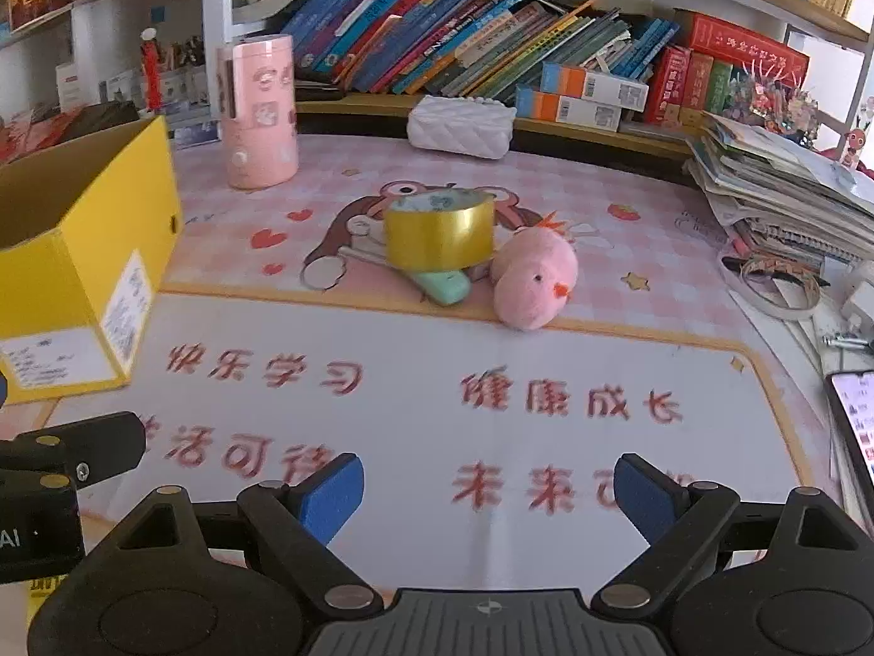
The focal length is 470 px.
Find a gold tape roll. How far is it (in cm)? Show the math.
Position in the image: (439, 234)
Endpoints: (384, 232), (492, 227)
Size in pixels = √((492 - 384)² + (232 - 227)²) = 108 px
Physical size ≈ 7.9 cm
Distance = focal length × physical size / size in pixels = 470 × 7.9 / 108 = 34.4 cm
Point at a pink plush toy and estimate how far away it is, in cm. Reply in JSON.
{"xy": [533, 287], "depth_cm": 29.5}
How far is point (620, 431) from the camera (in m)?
0.27
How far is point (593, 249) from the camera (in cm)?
41.6
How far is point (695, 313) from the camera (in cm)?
36.3
